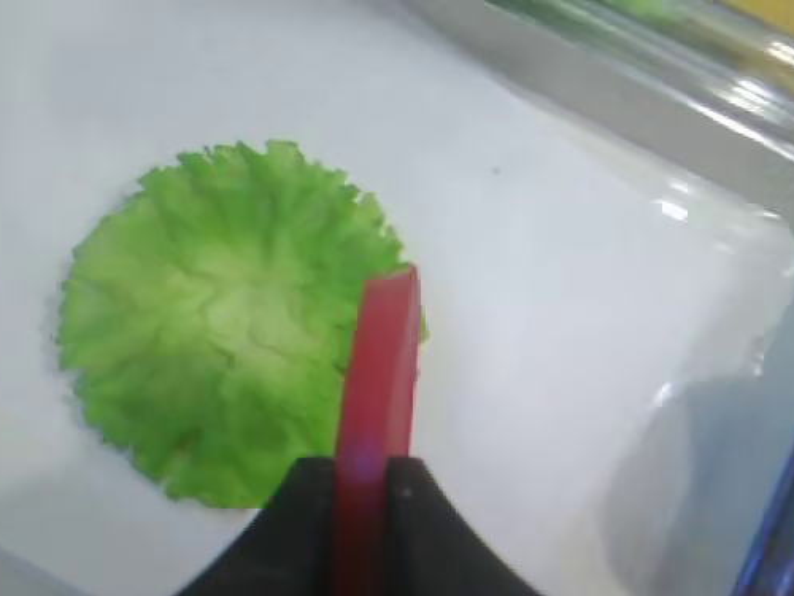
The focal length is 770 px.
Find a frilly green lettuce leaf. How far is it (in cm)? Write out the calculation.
Pixel: (221, 359)
Edges: (153, 482), (287, 140)
Apparent size = sqrt((287 - 153)^2 + (482 - 140)^2) = 367 px
Real size: about 11.7 cm
Depth = focal length * real size / apparent size = 770 * 11.7 / 367 = 24.5 cm
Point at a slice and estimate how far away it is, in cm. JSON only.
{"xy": [377, 399], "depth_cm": 11.5}
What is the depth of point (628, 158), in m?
0.28
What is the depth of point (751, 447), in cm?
26.4
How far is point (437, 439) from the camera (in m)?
0.27
